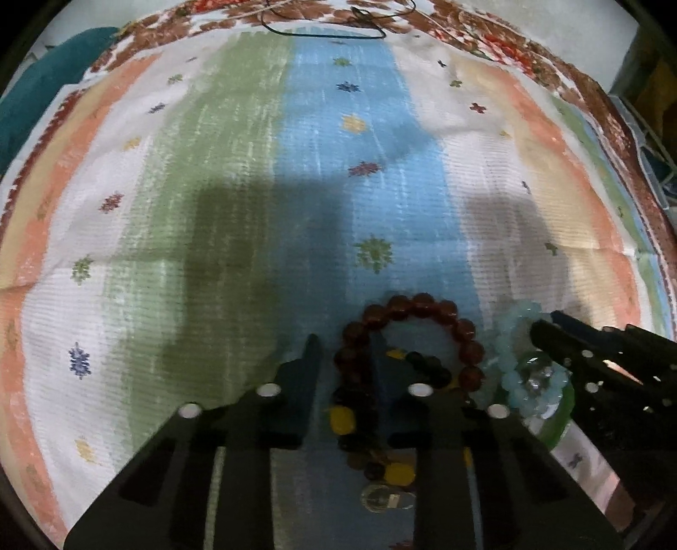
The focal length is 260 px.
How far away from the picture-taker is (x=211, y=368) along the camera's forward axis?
0.106 metres

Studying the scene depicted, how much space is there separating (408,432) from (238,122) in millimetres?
214

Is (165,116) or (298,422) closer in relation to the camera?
(298,422)

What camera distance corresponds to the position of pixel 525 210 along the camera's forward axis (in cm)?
16.0

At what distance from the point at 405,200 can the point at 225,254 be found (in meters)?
0.107

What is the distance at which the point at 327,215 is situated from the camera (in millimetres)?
139

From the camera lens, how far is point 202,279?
4.72 inches

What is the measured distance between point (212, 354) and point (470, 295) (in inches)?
5.43

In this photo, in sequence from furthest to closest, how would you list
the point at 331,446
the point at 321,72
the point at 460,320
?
1. the point at 321,72
2. the point at 460,320
3. the point at 331,446

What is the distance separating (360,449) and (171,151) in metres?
0.223

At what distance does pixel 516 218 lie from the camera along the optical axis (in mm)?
156

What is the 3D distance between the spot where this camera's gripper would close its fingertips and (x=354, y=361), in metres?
0.018

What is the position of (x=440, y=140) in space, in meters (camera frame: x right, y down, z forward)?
(0.076, -0.107, 0.171)

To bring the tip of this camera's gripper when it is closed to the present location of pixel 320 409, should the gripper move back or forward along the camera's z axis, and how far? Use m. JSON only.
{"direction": "back", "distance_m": 0.022}

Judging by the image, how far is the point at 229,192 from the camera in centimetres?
13.9

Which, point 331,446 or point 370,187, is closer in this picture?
point 331,446

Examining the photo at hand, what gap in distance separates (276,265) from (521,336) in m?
0.147

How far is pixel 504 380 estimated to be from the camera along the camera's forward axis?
11.9 centimetres

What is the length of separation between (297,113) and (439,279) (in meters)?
0.159

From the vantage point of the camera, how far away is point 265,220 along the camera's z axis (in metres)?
0.136

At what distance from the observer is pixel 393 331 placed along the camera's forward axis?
0.408ft

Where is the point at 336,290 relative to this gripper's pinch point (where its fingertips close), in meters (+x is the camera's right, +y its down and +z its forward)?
(-0.003, -0.029, -0.004)

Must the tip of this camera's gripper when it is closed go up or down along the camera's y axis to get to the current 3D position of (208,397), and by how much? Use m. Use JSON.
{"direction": "down", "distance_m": 0.021}

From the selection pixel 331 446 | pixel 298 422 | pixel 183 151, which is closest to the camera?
pixel 298 422

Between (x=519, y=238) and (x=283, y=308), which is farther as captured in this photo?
(x=519, y=238)

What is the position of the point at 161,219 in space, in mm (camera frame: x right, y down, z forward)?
(-110, -36, 127)

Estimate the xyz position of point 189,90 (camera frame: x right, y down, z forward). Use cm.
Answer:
(-15.2, -18.7, 17.3)
